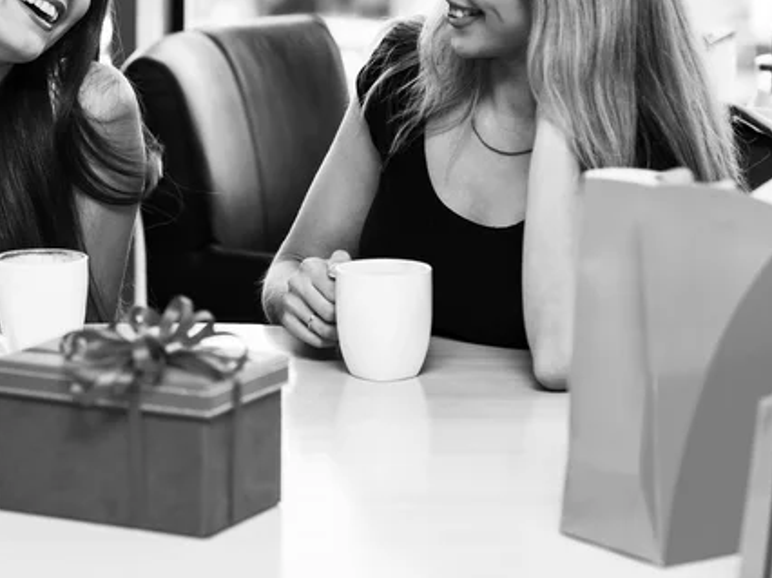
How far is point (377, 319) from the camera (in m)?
2.425
